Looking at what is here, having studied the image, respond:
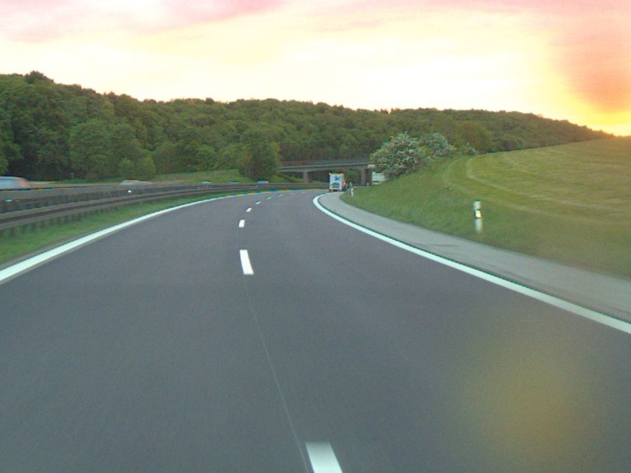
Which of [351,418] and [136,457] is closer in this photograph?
[136,457]

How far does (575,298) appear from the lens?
15190 millimetres

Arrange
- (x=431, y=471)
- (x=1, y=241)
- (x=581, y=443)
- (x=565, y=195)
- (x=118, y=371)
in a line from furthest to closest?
1. (x=565, y=195)
2. (x=1, y=241)
3. (x=118, y=371)
4. (x=581, y=443)
5. (x=431, y=471)

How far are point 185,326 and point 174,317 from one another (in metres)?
0.67

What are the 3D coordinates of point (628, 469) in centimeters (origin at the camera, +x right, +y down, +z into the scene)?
(168, 119, 614)

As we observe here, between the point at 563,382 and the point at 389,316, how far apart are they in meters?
4.13

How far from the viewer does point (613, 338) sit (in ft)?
37.3

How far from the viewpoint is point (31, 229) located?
27596mm

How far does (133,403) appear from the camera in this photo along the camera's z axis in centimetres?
764

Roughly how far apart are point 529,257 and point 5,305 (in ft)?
41.5

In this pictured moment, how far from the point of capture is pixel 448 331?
11637 mm

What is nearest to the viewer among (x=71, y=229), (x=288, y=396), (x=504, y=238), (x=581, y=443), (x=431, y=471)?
(x=431, y=471)

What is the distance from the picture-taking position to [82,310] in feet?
41.8

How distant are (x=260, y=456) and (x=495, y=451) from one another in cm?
135

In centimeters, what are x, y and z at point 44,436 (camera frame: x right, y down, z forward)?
(-161, 113, 655)

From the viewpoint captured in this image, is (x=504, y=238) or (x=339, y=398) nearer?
(x=339, y=398)

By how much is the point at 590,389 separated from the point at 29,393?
4142mm

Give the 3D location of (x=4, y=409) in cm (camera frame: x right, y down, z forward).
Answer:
(-206, 109, 731)

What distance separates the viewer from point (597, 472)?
605cm

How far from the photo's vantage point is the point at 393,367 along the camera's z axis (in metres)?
9.35

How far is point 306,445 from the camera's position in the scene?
6.55 m

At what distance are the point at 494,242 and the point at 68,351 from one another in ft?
63.7

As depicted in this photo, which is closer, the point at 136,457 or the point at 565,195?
the point at 136,457
